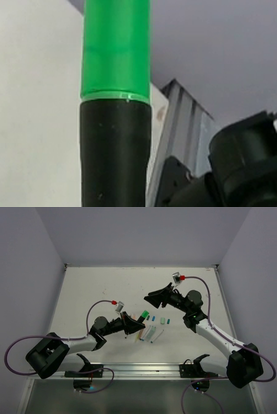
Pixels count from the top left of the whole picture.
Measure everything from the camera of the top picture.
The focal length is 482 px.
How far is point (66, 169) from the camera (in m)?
0.45
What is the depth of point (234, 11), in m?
0.69
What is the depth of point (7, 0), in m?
0.54
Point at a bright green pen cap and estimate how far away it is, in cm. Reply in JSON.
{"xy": [117, 26], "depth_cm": 10.3}
